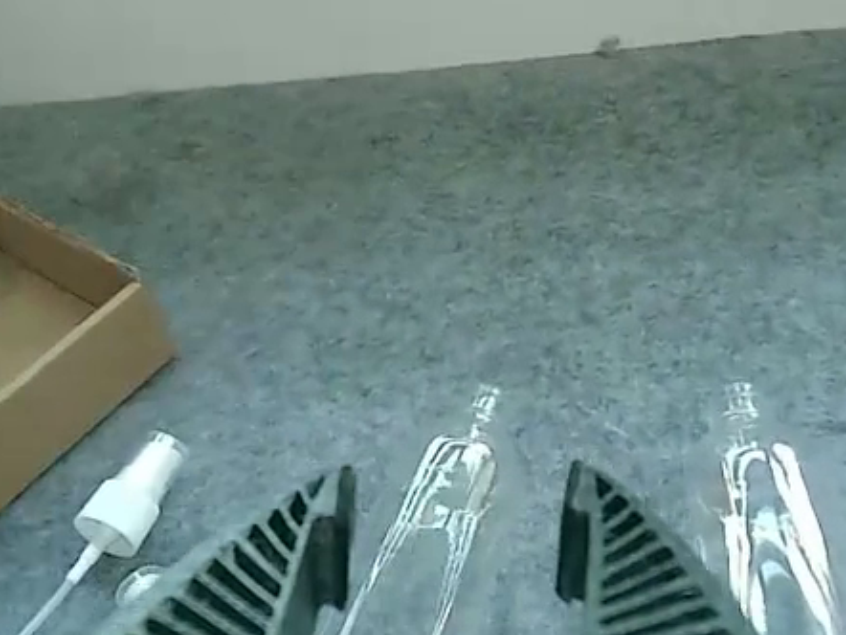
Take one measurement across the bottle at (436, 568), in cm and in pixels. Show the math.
Real span ≈ 3.9 cm
Edge pixels: (378, 548), (492, 588)
Span in pixels = √((492 - 378)² + (588 - 548)²) = 121 px
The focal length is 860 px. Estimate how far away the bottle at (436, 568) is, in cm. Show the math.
Distance = focal length × real span / span in pixels = 860 × 3.9 / 121 = 27.7 cm
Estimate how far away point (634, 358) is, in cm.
31.3
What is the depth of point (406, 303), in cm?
35.3
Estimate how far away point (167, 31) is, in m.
0.485
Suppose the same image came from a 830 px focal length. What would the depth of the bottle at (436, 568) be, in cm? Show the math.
Distance = focal length × real span / span in pixels = 830 × 3.9 / 121 = 26.8 cm
